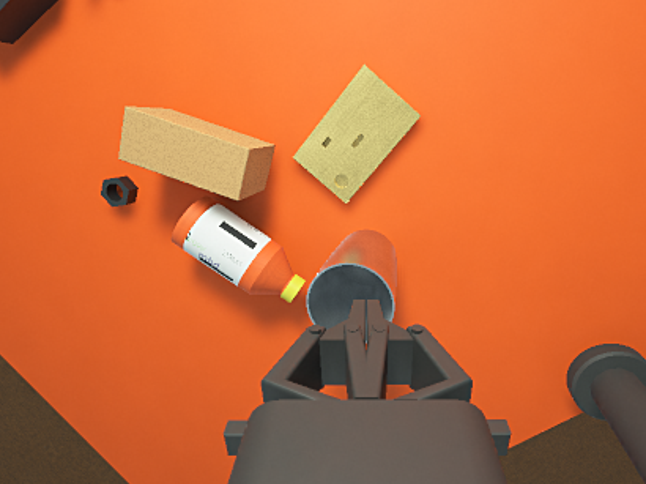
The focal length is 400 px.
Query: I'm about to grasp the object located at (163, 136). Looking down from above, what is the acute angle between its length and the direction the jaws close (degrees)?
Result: around 18 degrees
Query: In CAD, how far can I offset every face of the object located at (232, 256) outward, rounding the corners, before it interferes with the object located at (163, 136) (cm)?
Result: around 2.1 centimetres
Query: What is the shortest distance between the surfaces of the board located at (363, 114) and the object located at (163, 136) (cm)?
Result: around 2.4 centimetres
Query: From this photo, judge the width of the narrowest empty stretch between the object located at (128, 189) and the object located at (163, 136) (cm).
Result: around 5.3 centimetres
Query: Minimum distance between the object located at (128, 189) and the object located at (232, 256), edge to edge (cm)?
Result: around 8.0 centimetres
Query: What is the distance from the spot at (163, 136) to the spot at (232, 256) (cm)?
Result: around 13.1 centimetres
